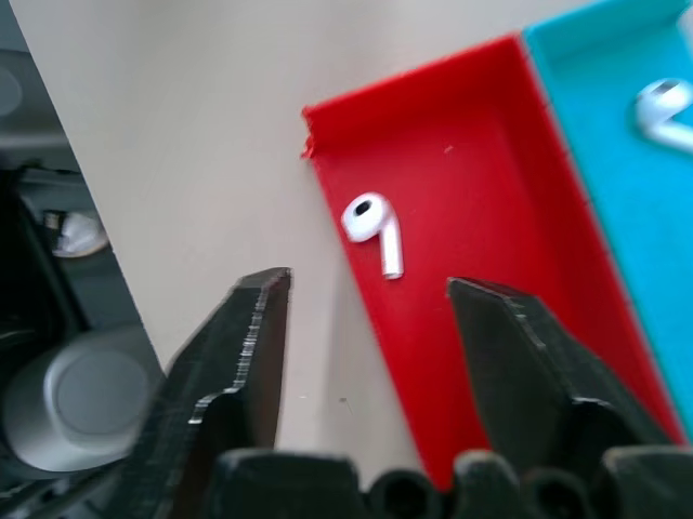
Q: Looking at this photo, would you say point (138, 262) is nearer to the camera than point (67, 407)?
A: yes
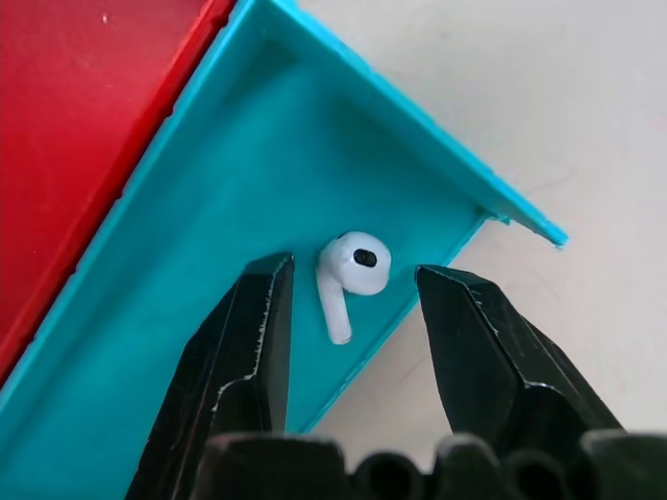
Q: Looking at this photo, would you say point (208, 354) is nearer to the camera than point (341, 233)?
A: yes
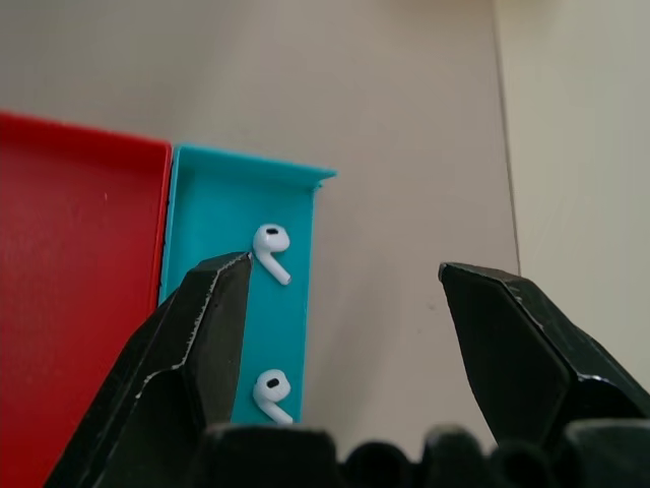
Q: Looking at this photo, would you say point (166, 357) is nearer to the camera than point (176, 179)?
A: yes
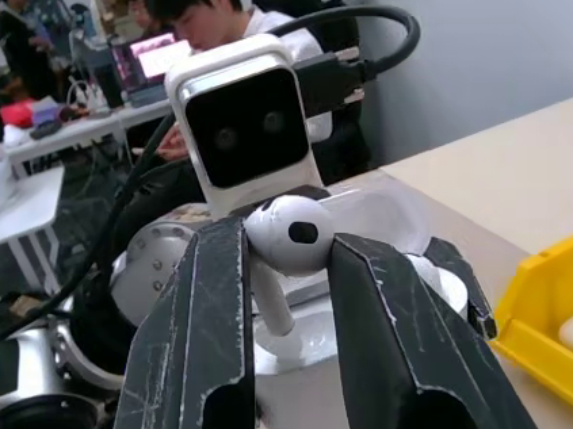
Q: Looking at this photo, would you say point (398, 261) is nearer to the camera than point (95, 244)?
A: yes
